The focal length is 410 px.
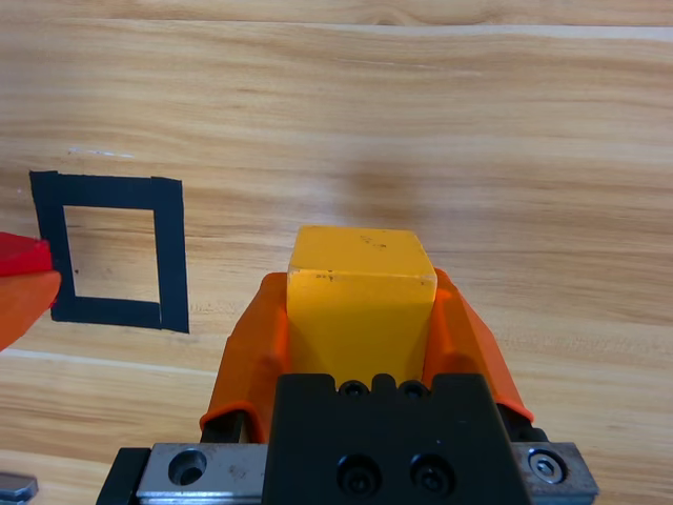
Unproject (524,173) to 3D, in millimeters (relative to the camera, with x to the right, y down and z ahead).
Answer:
(104, -49, 226)

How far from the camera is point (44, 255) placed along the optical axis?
222mm

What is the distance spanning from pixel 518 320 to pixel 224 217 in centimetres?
19.0

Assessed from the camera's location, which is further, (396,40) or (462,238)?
(462,238)

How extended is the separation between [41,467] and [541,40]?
1.495 feet

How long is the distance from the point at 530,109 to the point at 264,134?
146mm

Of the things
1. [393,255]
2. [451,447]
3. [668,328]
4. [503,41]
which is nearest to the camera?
[451,447]

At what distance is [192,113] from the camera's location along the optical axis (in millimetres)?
238

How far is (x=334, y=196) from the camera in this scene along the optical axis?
0.792 feet

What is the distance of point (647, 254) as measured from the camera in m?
0.23

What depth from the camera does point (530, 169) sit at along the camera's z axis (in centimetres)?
22.5

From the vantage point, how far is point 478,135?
8.78 inches

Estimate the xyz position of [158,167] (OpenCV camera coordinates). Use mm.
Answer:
(-108, -57, 249)

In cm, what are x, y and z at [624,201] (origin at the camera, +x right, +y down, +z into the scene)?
(15.8, -3.3, 22.4)

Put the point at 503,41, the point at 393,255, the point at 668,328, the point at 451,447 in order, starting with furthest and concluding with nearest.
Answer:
the point at 668,328
the point at 503,41
the point at 393,255
the point at 451,447

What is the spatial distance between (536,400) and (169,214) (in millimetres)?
261

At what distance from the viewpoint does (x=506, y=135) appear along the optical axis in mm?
221

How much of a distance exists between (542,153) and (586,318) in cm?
10.3

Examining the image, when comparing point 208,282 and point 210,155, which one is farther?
point 208,282

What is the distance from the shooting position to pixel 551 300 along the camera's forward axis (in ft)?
0.80

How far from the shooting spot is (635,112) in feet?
0.69

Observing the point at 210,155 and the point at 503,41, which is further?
the point at 210,155

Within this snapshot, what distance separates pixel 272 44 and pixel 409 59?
0.07 m
